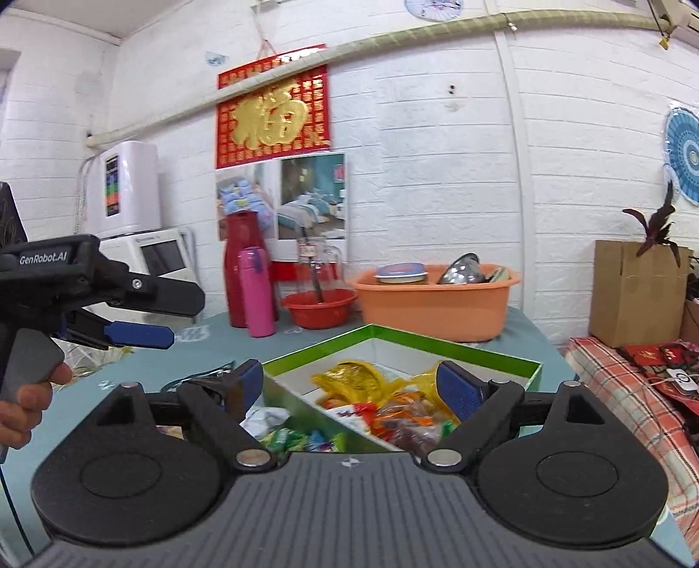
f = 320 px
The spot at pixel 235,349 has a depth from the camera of 63.9 cm.
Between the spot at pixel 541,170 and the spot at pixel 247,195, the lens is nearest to the spot at pixel 541,170.
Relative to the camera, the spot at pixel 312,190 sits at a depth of 81.5 cm.
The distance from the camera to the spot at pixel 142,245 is 77.4 cm.
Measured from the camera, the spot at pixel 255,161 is 84.5 cm away.
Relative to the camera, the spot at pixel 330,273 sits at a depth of 82.1 cm.
